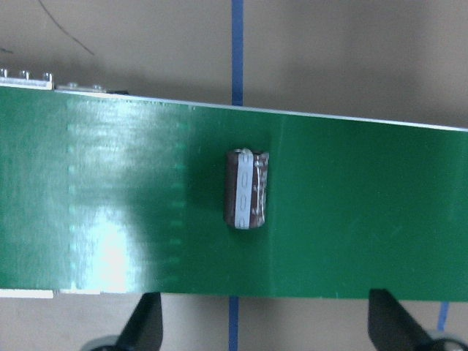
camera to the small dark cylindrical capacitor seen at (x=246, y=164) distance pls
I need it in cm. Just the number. 22.4
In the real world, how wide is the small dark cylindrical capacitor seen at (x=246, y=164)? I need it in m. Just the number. 0.028
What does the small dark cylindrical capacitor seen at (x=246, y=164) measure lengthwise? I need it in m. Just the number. 0.055
